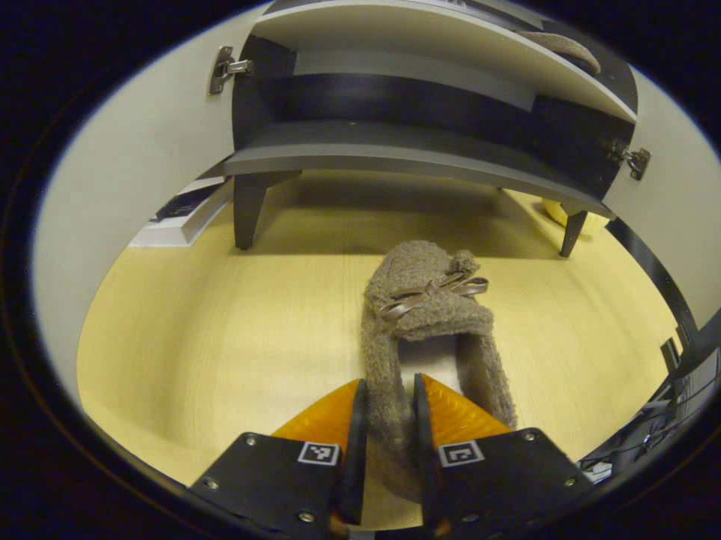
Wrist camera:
- What is the distance between the camera and the spot at pixel [549, 251], in cm? Round it. Tell me briefly.
- Looks like 30 cm.
- How far into the scene is the pale wooden floor @ [202, 337], counting from the camera, in cm? Round it. Tell me briefly.
- The camera is 17 cm from the pale wooden floor @ [202, 337].
- how far apart the spot at pixel [373, 328] and the pale wooden floor @ [202, 337]
Report lengths in cm. Round it. Tell me briefly.
- I get 15 cm.
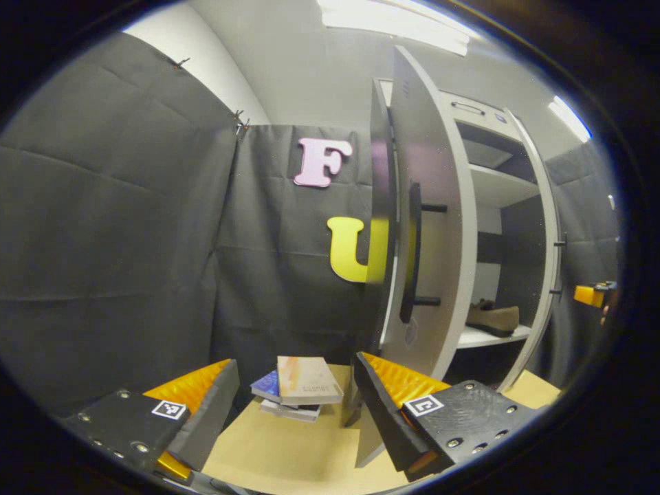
- What is the distance between the camera and the spot at pixel [342, 267], in cm? Round it. Tell me briefly.
- Looks like 94 cm.
- How far into the scene is the spot at pixel [198, 92], counting from the camera, in cm? Round it. Tell me briefly.
- The camera is 70 cm from the spot at pixel [198, 92].
- how far apart the spot at pixel [342, 267] and the spot at pixel [304, 111]
Report lengths in cm. Round it. Tell me briefly.
- I get 253 cm.
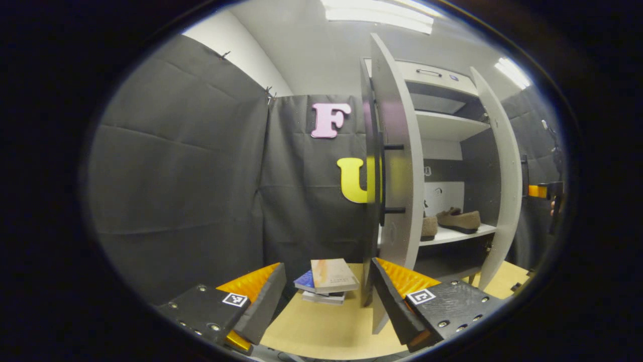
- What is the distance between the camera and the shoe cabinet @ [442, 125], in cm? Round it. Tell me briefly.
- Looks like 47 cm.
- How far into the scene is the spot at pixel [427, 119], counting from the camera, in cm? Round it. Tell me briefly.
- The camera is 45 cm from the spot at pixel [427, 119].
- how far apart the spot at pixel [341, 167] and the shoe cabinet @ [442, 125]
Report lengths in cm. Round it. Tell me briefly.
- I get 63 cm.
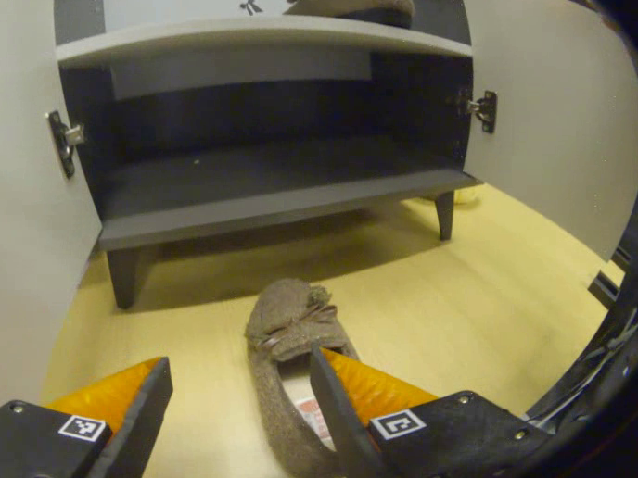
- What is the distance between the camera and the cabinet @ [248, 180], in cm? Round it. Tell me briefly.
- Looks like 33 cm.
- How far into the scene is the spot at pixel [173, 233], counting from the camera, in cm? Round it. Tell me briefly.
- The camera is 24 cm from the spot at pixel [173, 233].
- how far apart the spot at pixel [401, 342] and the cabinet @ [248, 180]
Report lengths in cm. Round it. Tell me briefly.
- I get 27 cm.
